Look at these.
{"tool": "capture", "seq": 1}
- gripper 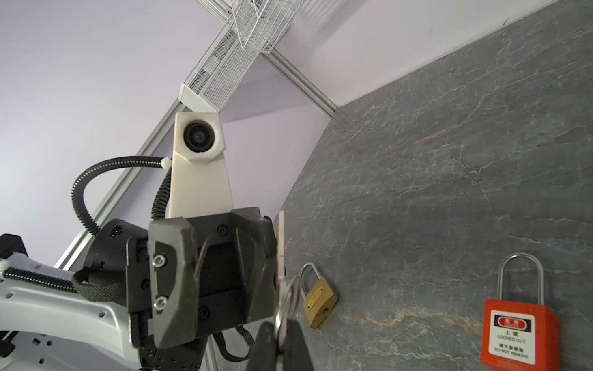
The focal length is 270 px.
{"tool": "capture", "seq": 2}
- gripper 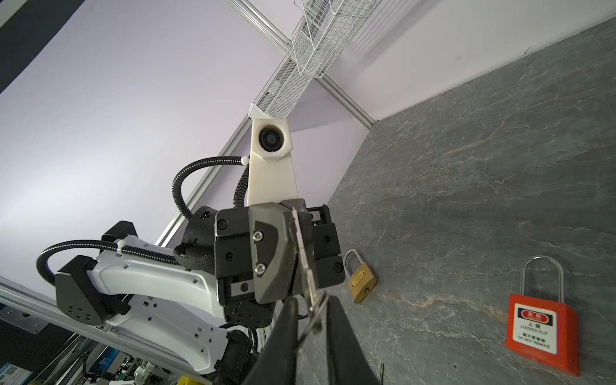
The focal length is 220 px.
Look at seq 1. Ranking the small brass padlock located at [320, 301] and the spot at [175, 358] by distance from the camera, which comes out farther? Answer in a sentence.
That would be the small brass padlock located at [320, 301].
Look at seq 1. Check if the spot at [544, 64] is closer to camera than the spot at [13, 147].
Yes.
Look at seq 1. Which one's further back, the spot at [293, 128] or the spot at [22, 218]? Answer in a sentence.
The spot at [293, 128] is the farther one.
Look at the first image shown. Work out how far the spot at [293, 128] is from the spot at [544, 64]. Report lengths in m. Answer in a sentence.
I get 0.615 meters.
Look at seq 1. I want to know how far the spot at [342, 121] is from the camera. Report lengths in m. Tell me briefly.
Depth: 0.772 meters.
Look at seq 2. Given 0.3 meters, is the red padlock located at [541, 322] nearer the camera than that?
Yes.
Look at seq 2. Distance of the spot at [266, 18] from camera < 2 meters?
Yes.
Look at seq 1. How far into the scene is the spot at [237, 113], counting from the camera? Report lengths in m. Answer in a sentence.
Its depth is about 0.805 meters.
